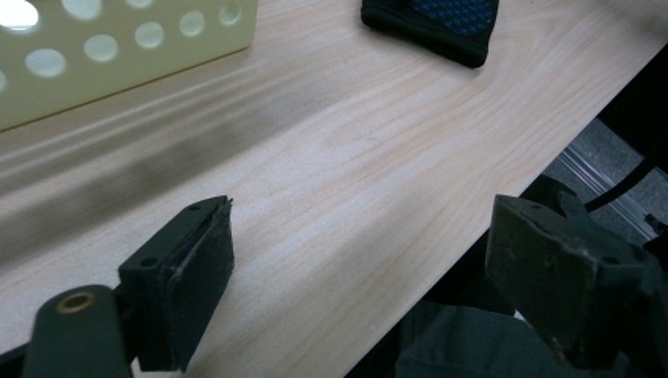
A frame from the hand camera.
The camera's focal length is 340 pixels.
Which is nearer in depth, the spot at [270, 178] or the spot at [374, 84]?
spot at [270, 178]
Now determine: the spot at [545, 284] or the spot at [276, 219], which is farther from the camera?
spot at [276, 219]
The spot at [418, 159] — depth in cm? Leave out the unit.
14.6
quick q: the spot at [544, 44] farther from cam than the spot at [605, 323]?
yes
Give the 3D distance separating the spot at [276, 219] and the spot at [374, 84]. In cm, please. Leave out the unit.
8.2
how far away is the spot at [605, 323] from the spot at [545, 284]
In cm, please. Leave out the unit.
1.2
